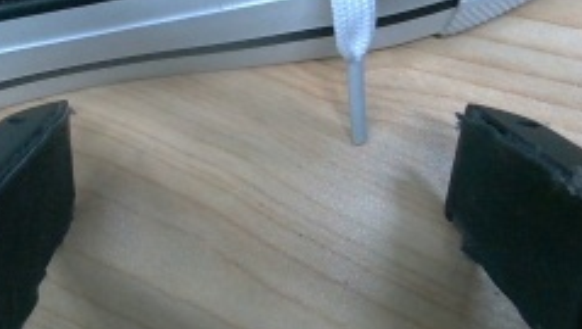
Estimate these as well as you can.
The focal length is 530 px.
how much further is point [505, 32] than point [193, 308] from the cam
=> 3.4 cm
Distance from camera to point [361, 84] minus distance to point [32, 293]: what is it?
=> 3.7 cm
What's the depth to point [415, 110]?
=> 12.0 cm
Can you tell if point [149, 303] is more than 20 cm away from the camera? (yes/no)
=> no
